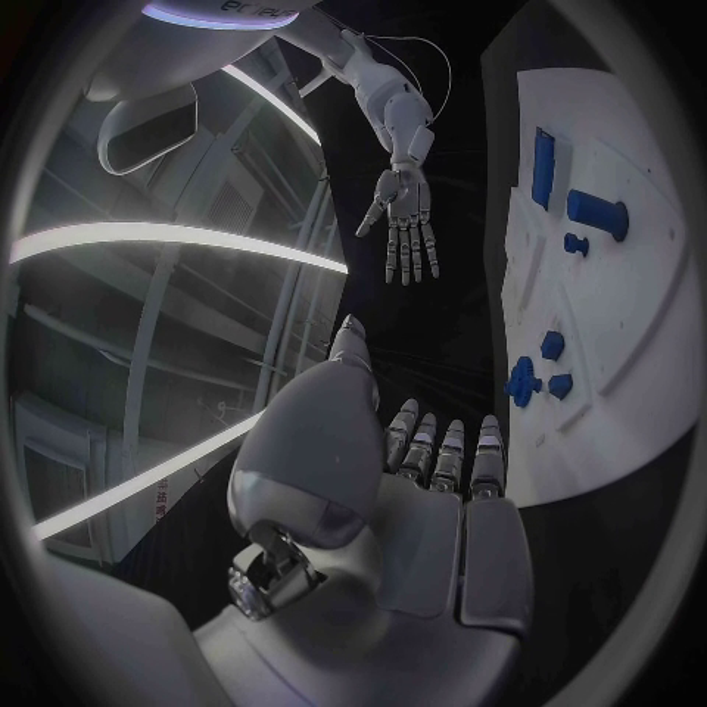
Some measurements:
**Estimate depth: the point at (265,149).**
Approximately 203.8 cm.

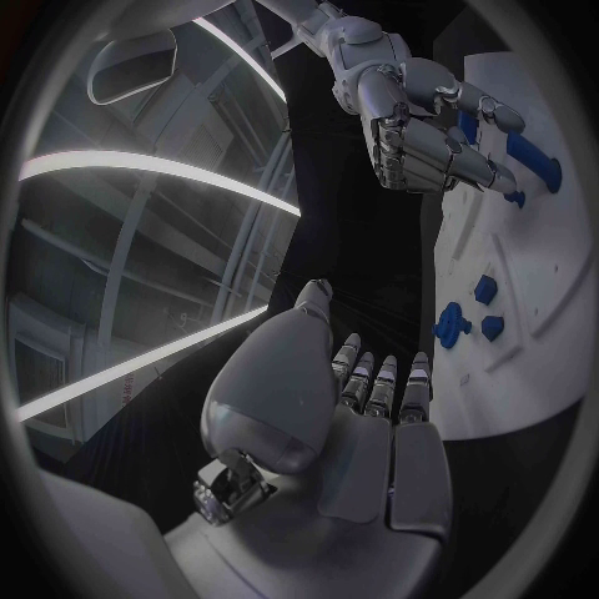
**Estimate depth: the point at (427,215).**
Approximately 44.2 cm.

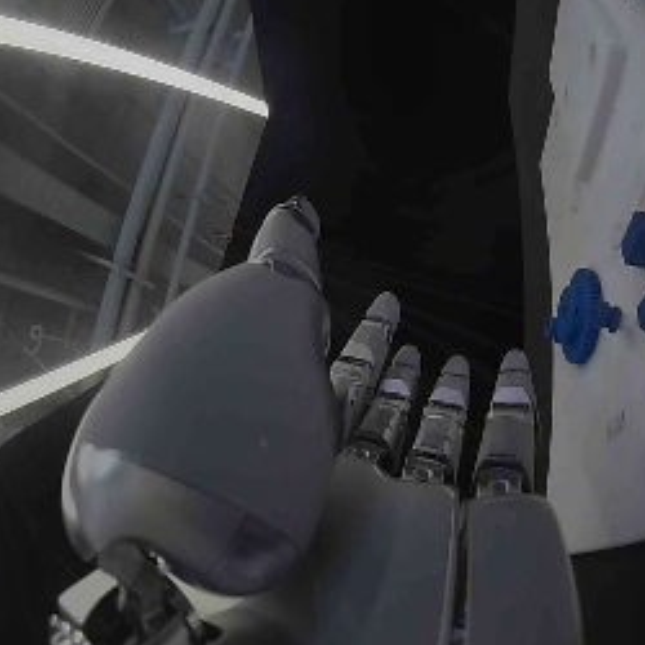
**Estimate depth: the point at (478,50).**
Approximately 101.1 cm.

